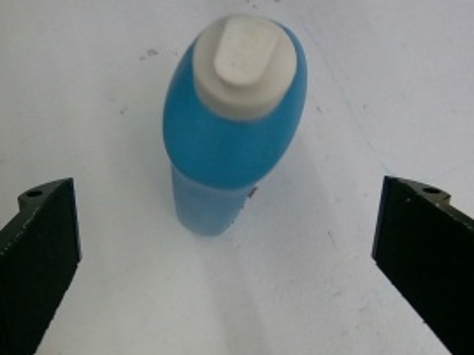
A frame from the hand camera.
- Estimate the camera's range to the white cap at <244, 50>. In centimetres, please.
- 10.8cm
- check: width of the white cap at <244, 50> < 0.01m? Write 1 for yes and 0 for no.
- 0
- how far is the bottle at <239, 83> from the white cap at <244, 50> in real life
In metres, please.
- 0.010m
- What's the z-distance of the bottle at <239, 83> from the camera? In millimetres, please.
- 109mm
